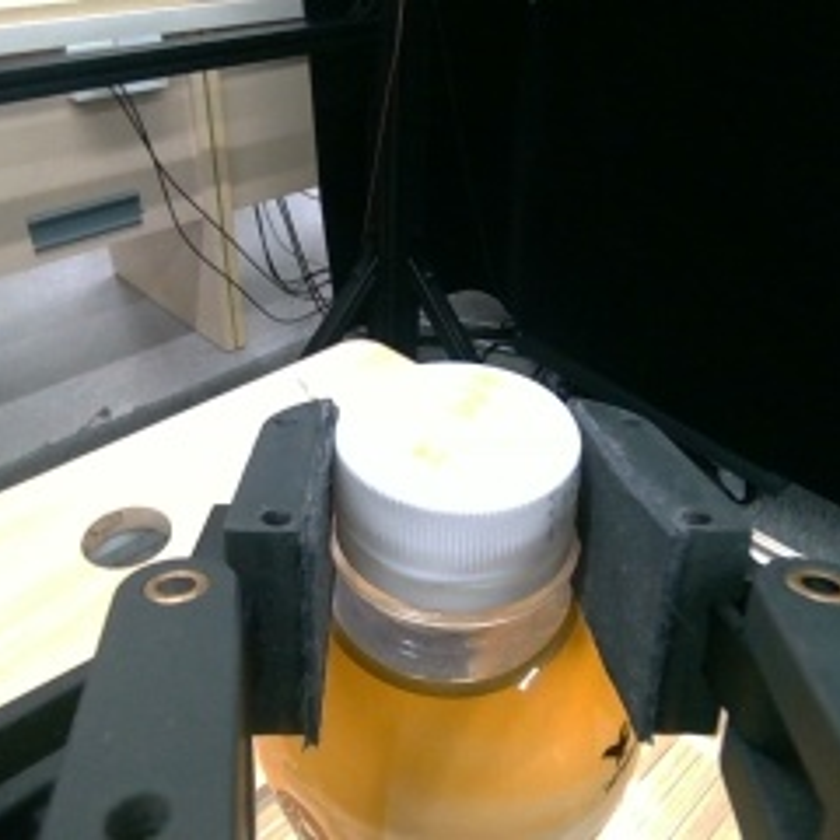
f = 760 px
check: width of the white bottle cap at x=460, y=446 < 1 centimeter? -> no
